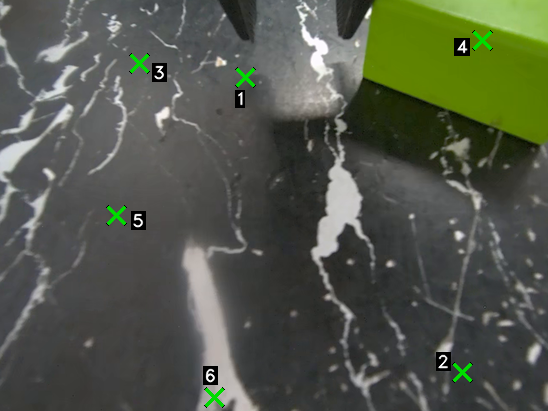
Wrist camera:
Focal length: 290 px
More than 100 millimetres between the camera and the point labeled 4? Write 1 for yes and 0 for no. 0
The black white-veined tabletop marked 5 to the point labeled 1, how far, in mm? 65 millimetres
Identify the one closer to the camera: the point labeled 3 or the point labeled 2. The point labeled 2
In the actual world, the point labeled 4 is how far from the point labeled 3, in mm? 122 millimetres
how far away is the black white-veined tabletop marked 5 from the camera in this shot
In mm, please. 99 millimetres
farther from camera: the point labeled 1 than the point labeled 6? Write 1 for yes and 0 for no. 1
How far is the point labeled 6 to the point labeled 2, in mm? 63 millimetres
